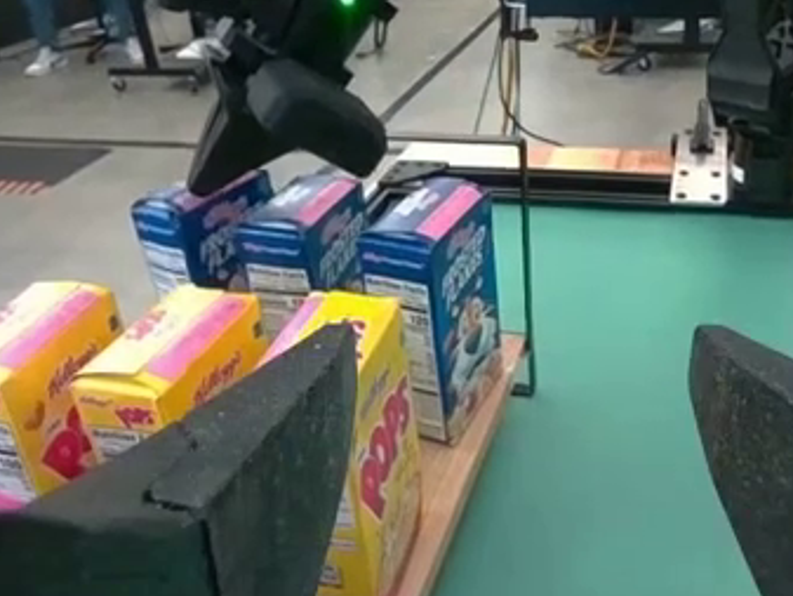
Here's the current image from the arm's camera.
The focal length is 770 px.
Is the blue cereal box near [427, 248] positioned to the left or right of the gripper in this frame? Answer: That's left.
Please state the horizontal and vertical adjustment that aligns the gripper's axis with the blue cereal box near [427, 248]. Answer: It's 0.02 metres to the left and 0.08 metres down in the gripper's frame.
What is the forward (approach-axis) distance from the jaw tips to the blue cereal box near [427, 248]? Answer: Roughly 0.24 metres ahead of the tips.
